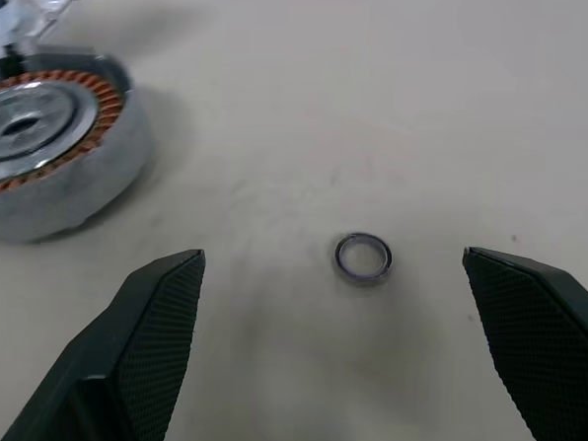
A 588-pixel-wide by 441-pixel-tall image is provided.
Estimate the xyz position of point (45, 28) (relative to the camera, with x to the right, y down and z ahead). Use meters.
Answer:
(-0.114, -0.089, 0.176)

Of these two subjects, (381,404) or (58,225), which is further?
(58,225)

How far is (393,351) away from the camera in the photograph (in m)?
0.114

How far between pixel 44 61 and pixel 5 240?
88 millimetres

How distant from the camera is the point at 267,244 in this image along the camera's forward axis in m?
0.143

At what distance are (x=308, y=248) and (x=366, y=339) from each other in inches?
1.52

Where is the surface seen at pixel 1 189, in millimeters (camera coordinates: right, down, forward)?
(-101, -11, 133)

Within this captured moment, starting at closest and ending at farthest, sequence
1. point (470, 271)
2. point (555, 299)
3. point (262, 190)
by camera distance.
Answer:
1. point (555, 299)
2. point (470, 271)
3. point (262, 190)

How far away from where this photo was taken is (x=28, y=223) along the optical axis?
0.135m

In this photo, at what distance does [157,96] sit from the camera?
7.76 inches

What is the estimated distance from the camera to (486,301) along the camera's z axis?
91mm

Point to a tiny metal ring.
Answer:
(362, 257)

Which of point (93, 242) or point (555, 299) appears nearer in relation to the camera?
point (555, 299)

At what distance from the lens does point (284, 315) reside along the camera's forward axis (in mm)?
126

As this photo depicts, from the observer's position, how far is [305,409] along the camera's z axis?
0.106 meters

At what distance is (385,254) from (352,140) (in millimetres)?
60

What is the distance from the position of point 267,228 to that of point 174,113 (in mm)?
84

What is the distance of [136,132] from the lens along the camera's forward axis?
15.6cm
